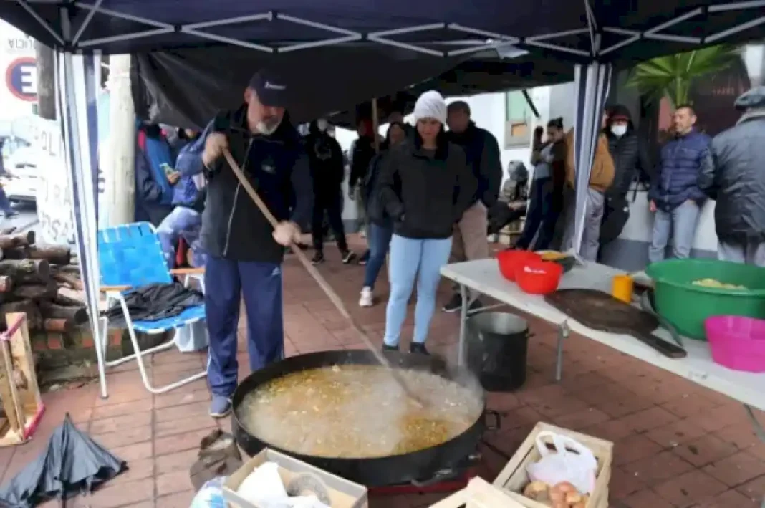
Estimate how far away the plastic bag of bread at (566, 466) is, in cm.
202.1
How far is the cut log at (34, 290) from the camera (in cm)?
334.8
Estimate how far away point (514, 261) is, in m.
2.791
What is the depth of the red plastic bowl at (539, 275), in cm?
251.8
